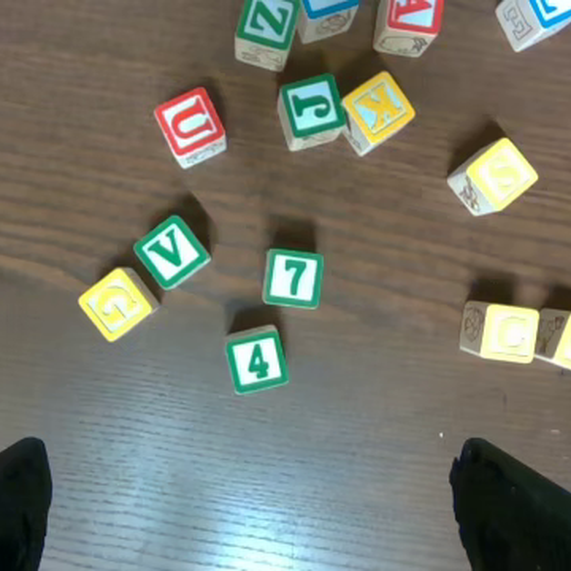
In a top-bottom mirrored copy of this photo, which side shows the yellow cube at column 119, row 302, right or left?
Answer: left
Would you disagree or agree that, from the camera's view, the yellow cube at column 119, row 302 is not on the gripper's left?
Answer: disagree
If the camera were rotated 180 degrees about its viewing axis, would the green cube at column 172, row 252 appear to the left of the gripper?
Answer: no
